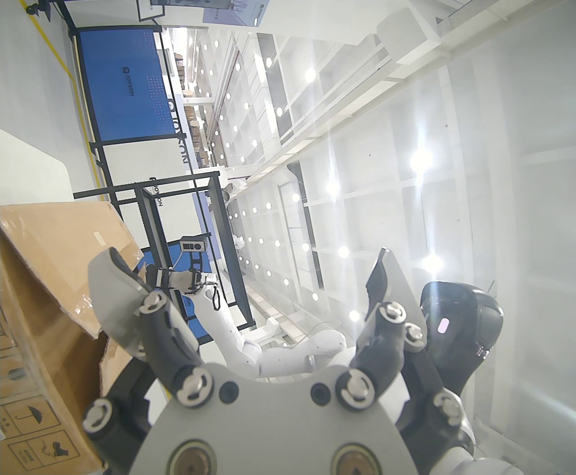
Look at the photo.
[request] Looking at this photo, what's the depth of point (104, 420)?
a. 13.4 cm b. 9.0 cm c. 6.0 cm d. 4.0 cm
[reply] c
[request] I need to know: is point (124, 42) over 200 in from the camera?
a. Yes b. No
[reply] b
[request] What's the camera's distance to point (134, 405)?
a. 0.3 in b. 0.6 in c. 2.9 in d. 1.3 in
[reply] c
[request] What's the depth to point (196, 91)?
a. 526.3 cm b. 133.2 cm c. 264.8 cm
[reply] a
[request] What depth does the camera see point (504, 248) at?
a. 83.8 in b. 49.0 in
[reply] a
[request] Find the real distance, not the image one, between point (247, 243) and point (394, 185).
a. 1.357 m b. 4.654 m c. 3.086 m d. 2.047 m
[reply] b
